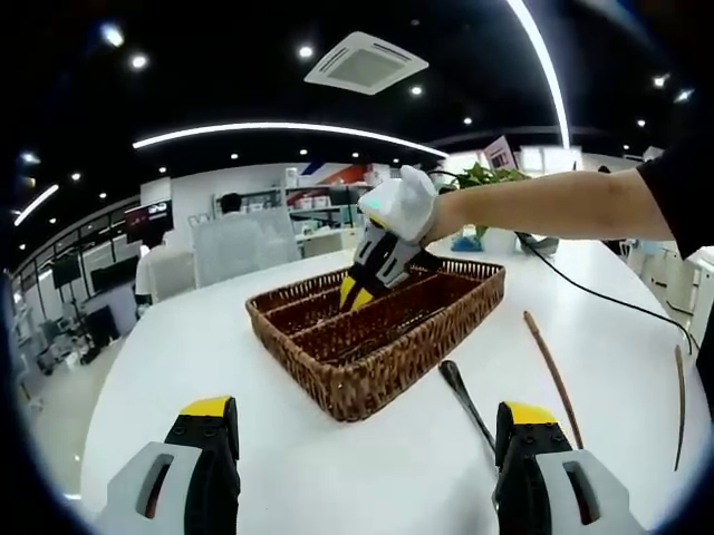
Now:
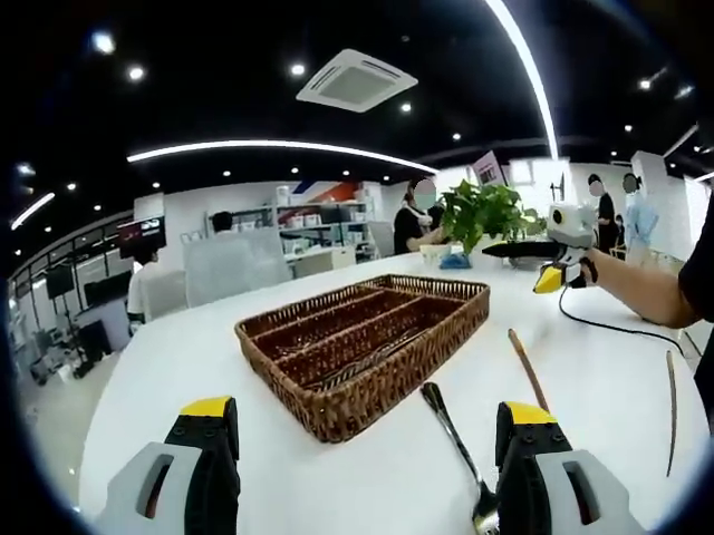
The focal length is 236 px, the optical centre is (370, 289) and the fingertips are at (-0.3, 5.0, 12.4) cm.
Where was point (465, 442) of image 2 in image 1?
[484, 421]
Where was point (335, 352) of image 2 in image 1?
[351, 328]
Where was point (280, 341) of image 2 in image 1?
[293, 317]
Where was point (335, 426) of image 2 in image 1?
[352, 403]
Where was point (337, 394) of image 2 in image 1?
[358, 368]
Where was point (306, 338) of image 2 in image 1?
[319, 314]
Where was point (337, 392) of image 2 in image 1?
[358, 367]
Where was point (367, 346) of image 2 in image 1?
[383, 322]
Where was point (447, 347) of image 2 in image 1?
[465, 325]
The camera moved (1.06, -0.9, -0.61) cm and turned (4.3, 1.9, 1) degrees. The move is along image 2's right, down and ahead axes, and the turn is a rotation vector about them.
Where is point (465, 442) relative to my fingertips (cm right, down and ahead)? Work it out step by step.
In image 1: (484, 421)
Lens distortion: too large to triangulate
Depth ≈ 14.1 cm
Right of the camera ≈ 7.2 cm
Down from the camera ≈ 11.6 cm
Offset = (right, down, depth) − fingertips = (7.2, 11.6, 14.1) − (-0.3, 5.0, 12.4) = (7.5, 6.6, 1.7) cm
Between the fingers? no
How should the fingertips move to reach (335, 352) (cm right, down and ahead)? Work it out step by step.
In image 1: (351, 328)
Lens distortion: small
Corrected for the turn = (351, 328) rotated by (-4.3, -1.9, -1) degrees = (344, 347)
Shift in x = 344 − 335 = 9 px, too small to triangulate
Depth ≈ 25.3 cm
Right of the camera ≈ -3.9 cm
Down from the camera ≈ 7.0 cm
Offset = (right, down, depth) − fingertips = (-3.9, 7.0, 25.3) − (-0.3, 5.0, 12.4) = (-3.6, 2.0, 12.9) cm
Between the fingers? no
